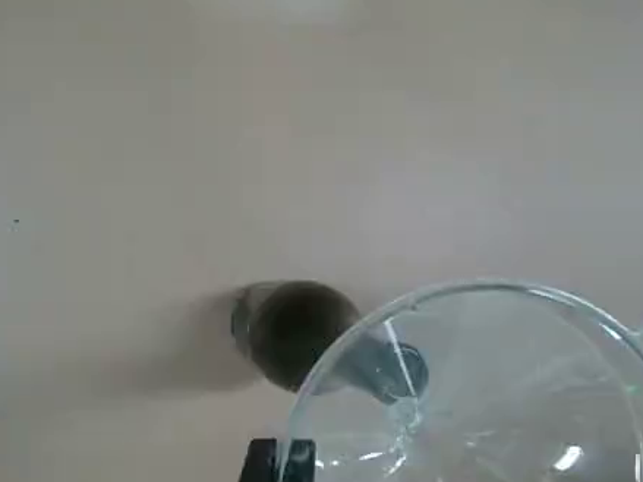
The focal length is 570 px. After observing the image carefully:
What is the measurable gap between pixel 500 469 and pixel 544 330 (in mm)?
46

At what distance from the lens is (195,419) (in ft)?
1.70

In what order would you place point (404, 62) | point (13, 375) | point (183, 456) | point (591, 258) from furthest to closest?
point (591, 258), point (404, 62), point (183, 456), point (13, 375)

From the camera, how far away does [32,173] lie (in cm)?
49.5

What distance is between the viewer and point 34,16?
50.5 cm

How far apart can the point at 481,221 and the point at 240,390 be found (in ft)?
1.00

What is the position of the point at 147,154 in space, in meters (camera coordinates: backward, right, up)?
(-0.523, -0.159, 0.078)

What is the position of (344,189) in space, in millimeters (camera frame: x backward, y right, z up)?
(-572, 23, 50)

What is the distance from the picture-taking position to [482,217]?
24.07 inches

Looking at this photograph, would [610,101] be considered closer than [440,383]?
No

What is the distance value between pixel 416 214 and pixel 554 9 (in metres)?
0.29

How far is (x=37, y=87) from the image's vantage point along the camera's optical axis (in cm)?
50.1

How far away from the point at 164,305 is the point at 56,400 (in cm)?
12.5

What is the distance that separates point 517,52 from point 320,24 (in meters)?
0.22

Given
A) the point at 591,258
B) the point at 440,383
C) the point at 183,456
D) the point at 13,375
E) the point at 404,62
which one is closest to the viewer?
the point at 440,383

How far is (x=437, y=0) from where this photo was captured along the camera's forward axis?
24.08 inches

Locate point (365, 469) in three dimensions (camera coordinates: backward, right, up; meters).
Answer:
(-0.158, 0.013, -0.066)

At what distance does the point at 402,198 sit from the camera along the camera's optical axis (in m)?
0.59

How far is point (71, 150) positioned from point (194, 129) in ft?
0.36

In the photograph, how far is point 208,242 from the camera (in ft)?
1.75

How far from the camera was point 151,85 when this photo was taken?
1.732 feet

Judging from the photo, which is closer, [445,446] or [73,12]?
[445,446]

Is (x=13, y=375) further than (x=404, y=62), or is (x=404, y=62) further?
(x=404, y=62)
